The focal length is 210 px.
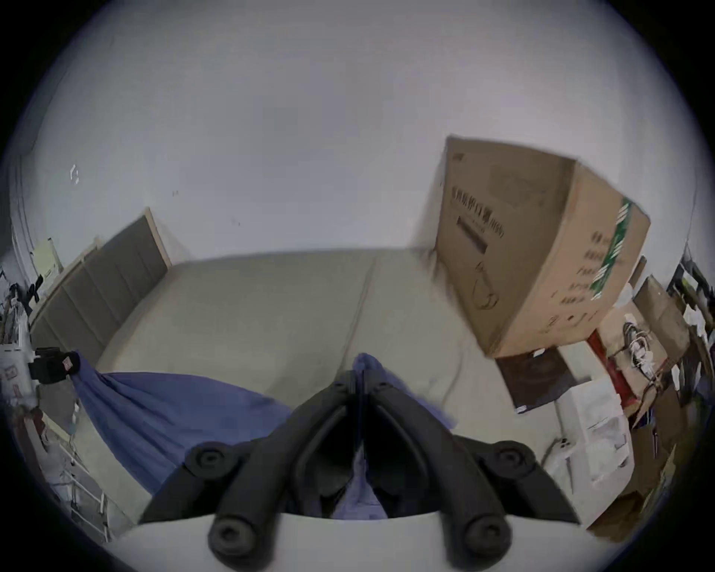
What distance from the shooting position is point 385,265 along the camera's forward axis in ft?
2.68

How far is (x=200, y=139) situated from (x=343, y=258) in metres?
0.85

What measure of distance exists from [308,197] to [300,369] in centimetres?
65.6

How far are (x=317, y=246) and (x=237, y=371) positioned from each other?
63.9cm

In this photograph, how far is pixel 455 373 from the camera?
44.7 cm

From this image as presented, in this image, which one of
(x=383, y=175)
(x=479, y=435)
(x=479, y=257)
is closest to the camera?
(x=479, y=435)

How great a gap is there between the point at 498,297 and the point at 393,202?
56.5cm

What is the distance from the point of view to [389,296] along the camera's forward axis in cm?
67.1

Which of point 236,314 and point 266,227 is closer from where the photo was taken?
point 236,314

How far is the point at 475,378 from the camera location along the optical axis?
16.90 inches

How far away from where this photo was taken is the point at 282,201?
0.81 metres

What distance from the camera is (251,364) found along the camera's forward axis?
0.48 meters

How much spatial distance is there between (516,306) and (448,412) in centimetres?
27.2

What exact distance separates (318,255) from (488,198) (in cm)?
67.9

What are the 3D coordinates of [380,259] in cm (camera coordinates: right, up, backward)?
(9.3, 11.1, -85.3)

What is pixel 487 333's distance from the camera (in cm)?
48.7

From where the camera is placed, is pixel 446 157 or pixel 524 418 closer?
pixel 524 418

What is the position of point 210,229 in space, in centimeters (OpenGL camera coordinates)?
(-72.7, 28.3, -86.4)

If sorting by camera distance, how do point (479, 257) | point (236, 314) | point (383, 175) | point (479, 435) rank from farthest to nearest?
point (383, 175)
point (236, 314)
point (479, 257)
point (479, 435)

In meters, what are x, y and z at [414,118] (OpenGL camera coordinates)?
(0.210, 0.621, -0.602)

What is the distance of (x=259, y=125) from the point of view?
1.975ft

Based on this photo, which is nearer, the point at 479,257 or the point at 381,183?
the point at 479,257

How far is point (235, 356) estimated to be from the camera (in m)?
0.50
